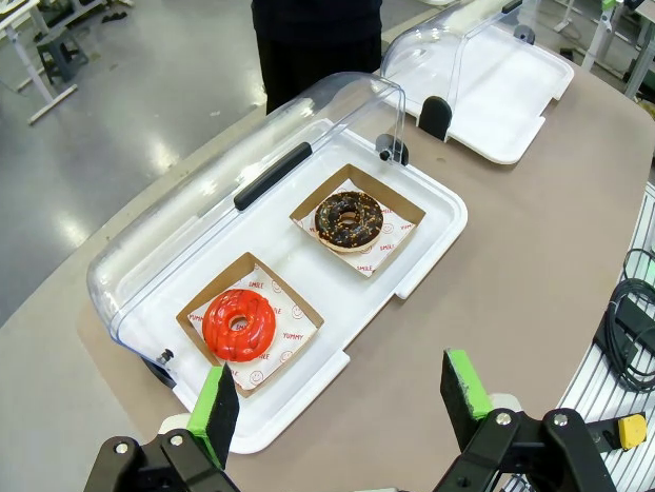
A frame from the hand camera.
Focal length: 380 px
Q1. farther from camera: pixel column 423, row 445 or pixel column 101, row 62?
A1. pixel column 101, row 62

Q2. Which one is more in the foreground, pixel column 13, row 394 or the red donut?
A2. the red donut

